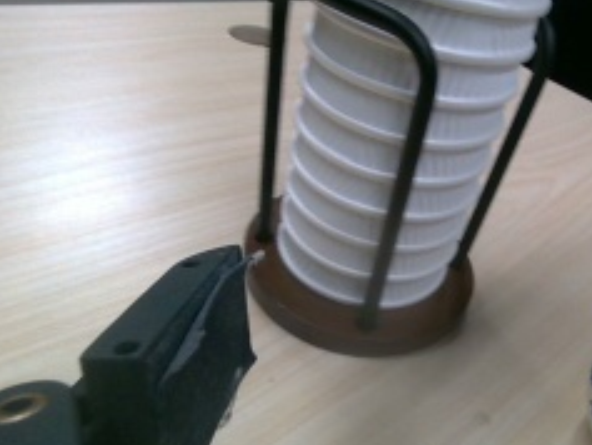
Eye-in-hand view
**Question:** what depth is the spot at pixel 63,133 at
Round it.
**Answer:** The spot at pixel 63,133 sits about 0.32 m away.

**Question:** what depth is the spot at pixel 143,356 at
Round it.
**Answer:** The spot at pixel 143,356 sits about 0.07 m away.

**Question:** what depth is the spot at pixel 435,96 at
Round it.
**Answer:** The spot at pixel 435,96 sits about 0.15 m away.

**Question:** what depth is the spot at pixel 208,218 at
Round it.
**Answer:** The spot at pixel 208,218 sits about 0.27 m away.

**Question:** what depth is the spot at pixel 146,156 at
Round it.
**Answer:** The spot at pixel 146,156 sits about 0.31 m away.

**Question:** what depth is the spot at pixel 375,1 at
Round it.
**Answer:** The spot at pixel 375,1 sits about 0.15 m away.

